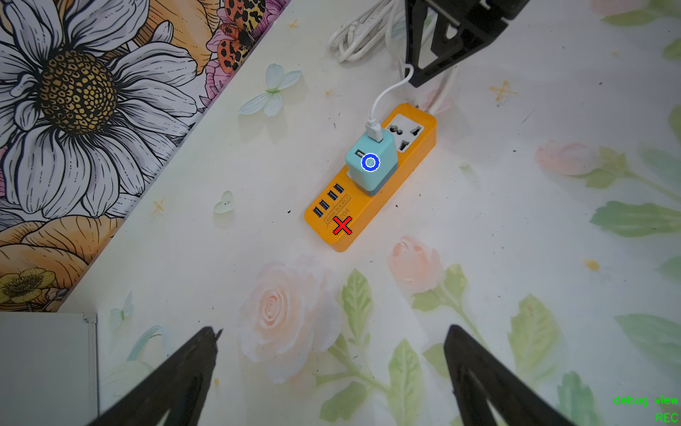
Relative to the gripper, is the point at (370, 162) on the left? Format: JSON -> {"answer": false}
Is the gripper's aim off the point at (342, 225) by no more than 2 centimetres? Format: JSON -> {"answer": false}
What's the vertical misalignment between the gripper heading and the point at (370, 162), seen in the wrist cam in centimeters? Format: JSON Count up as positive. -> {"up_cm": 3.0}
